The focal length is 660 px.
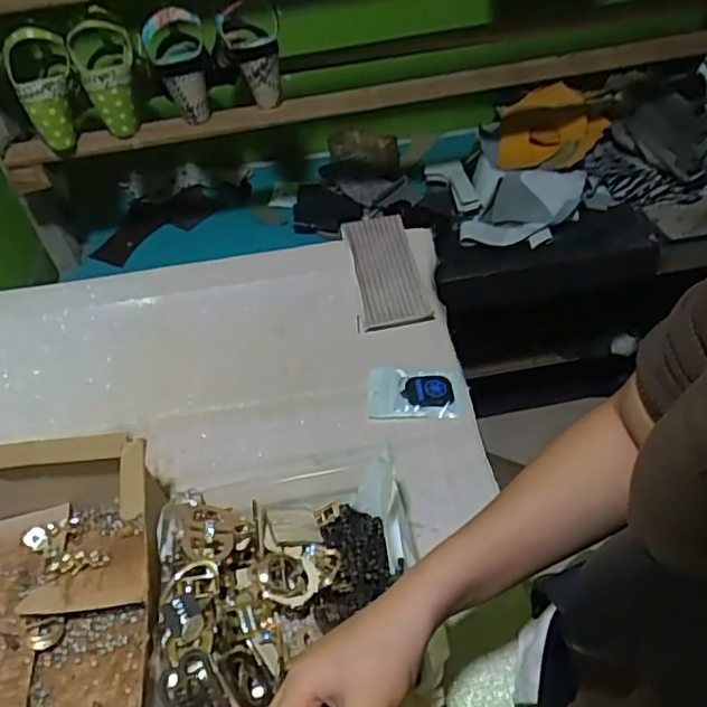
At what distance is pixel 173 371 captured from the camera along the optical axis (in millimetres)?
732

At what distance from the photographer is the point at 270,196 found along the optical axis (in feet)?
3.69

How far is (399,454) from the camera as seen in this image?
65.1 centimetres

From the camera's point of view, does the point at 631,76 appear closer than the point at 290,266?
No

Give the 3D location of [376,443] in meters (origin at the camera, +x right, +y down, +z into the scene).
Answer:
(0.023, 0.090, 0.658)

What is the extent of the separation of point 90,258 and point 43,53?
31.3 centimetres

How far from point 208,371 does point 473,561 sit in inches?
16.90

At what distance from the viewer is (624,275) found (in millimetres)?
971

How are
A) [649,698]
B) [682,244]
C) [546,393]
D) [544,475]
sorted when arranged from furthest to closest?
[546,393]
[682,244]
[544,475]
[649,698]

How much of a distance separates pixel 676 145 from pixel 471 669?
2.691ft

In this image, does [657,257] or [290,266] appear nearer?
[290,266]

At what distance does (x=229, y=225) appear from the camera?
111.9 centimetres

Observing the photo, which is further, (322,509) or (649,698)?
(322,509)

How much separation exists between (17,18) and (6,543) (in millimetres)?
609

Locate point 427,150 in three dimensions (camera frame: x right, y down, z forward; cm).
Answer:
(13.6, -37.2, 120.5)

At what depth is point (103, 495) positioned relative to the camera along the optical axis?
1.995 ft

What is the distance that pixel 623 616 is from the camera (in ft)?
0.99

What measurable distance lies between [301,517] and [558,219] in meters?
0.64

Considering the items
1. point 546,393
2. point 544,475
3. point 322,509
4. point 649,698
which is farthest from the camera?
point 546,393

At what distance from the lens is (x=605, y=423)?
1.395 ft

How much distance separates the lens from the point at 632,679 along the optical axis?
300 millimetres

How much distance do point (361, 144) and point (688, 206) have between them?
0.54 meters

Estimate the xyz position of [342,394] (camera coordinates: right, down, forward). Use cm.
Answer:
(-1.1, 4.3, 69.6)
